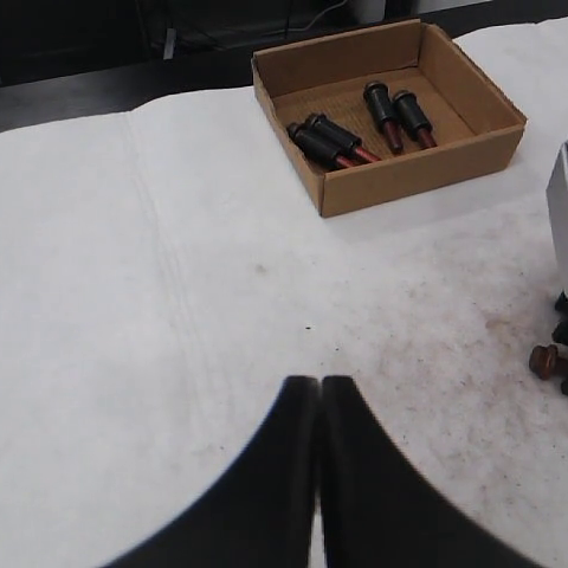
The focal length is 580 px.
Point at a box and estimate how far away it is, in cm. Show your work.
Position in the image: (424, 178)
Opposite edges: (278, 138), (491, 81)
Span in the image = √((491 − 278)² + (138 − 81)²) = 220 px
True span ≈ 16.8 cm
Distance from the camera = focal length × true span ÷ span in the image = 580 × 16.8 ÷ 220 = 44.3 cm
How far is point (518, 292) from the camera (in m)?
0.37
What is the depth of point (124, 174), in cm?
42.5
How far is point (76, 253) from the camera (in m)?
0.38
